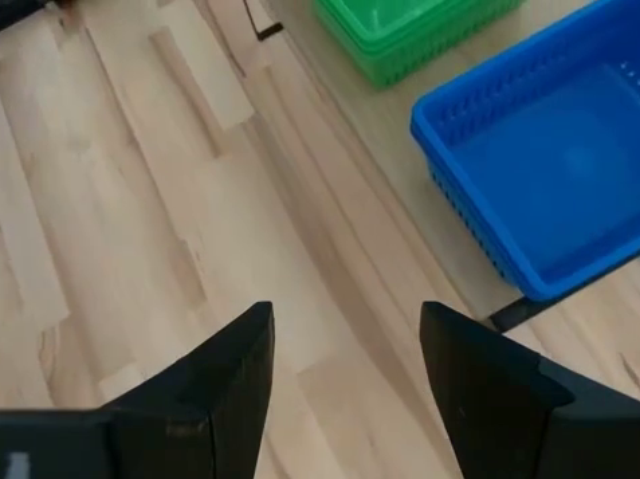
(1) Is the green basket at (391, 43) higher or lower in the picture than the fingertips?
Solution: higher
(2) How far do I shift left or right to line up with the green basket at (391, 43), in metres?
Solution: 0.035 m right
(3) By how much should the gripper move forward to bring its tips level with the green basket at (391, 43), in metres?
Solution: approximately 0.179 m
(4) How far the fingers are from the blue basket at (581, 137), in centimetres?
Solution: approximately 22.9 cm
